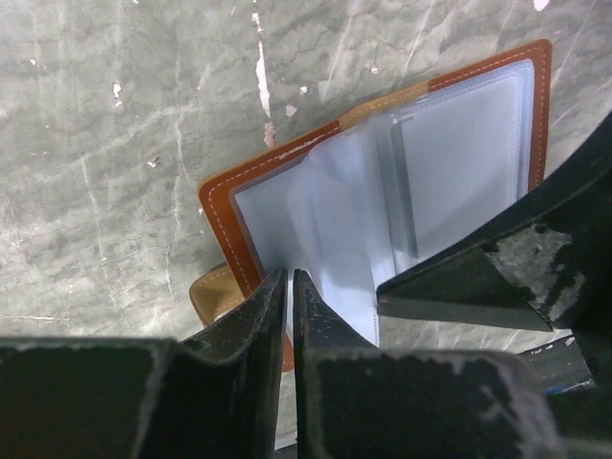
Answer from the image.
| depth at the point at <364, 64> | 14.0 centimetres |
| distance camera to the point at <45, 293> | 14.5 centimetres |
| deeper of the point at <124, 202> and the point at <399, 202> | The point at <399, 202> |
| the point at <501, 342> observed depth | 25.9 centimetres |
| the point at <256, 252> depth | 14.7 centimetres |
| the point at <85, 224> distance from lens | 13.7 centimetres |
